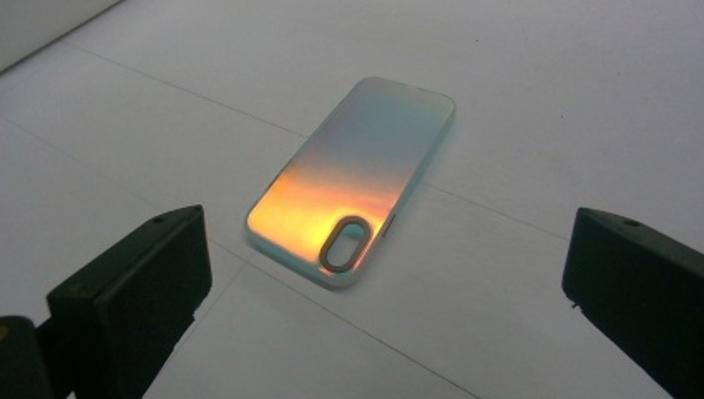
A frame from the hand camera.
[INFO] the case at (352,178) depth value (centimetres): 23
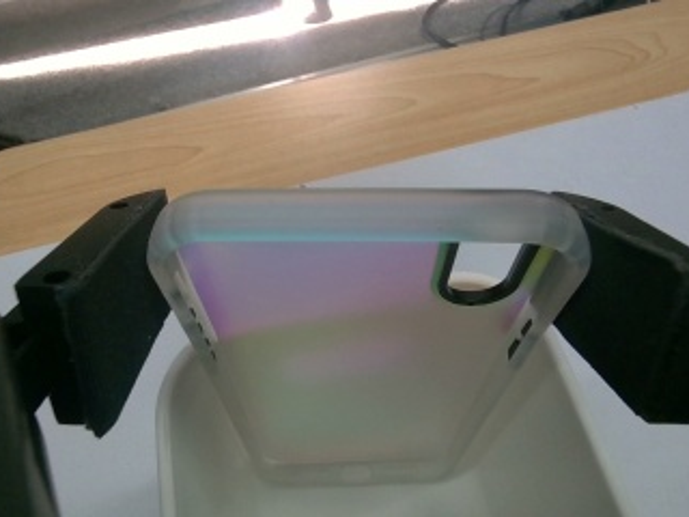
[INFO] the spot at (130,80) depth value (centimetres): 123
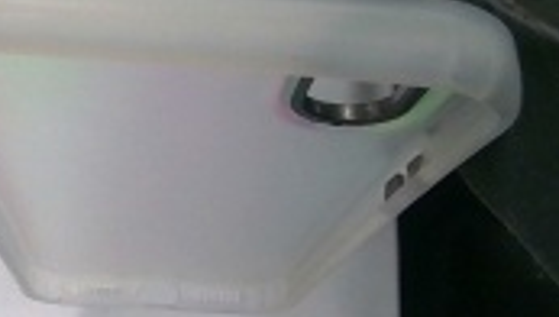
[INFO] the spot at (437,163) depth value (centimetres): 10
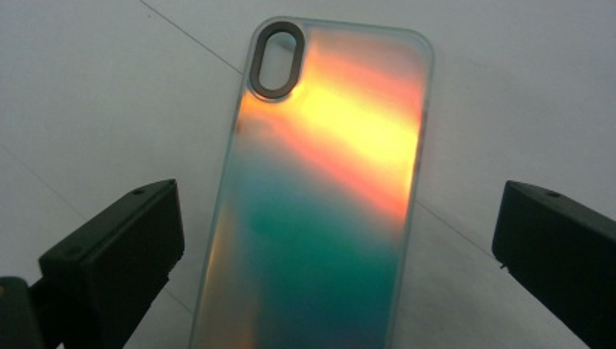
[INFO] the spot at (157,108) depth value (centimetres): 14
